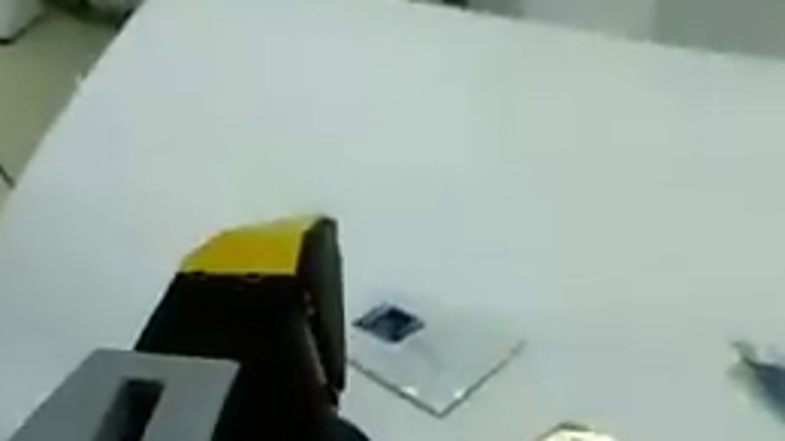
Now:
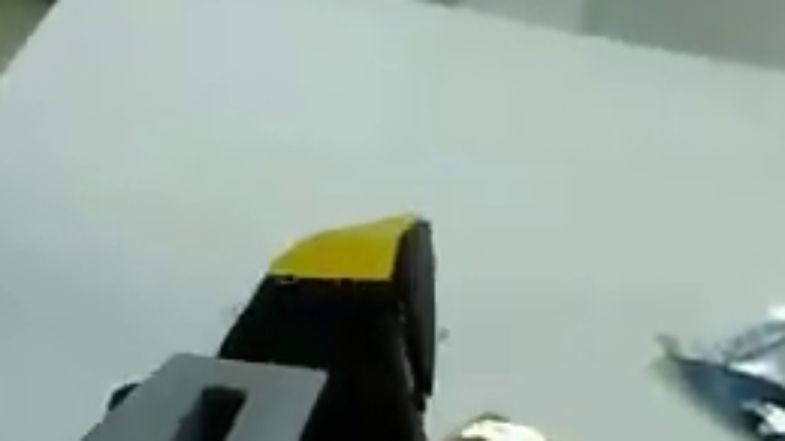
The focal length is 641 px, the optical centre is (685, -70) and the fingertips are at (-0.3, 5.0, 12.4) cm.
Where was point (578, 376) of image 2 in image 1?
[657, 384]
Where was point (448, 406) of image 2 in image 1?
[521, 417]
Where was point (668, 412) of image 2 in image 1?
[746, 417]
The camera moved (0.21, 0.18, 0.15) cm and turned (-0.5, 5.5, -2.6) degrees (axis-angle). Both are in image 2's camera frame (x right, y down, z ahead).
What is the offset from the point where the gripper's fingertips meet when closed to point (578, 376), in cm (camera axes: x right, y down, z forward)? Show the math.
Same point in image 1: (657, 384)
Lens distortion: too large to triangulate
Depth ≈ 20.1 cm
Right of the camera ≈ -4.1 cm
Down from the camera ≈ 17.2 cm
From the fingertips = (right, down, depth) - fingertips = (-4.1, 17.2, 20.1) - (-0.3, 5.0, 12.4) = (-3.8, 12.2, 7.7) cm
Between the fingers? no
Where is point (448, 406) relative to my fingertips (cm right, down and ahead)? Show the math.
Same point in image 1: (521, 417)
Lens distortion: too large to triangulate
Depth ≈ 15.8 cm
Right of the camera ≈ -7.8 cm
Down from the camera ≈ 15.8 cm
From the fingertips = (right, down, depth) - fingertips = (-7.8, 15.8, 15.8) - (-0.3, 5.0, 12.4) = (-7.5, 10.8, 3.4) cm
Between the fingers? no
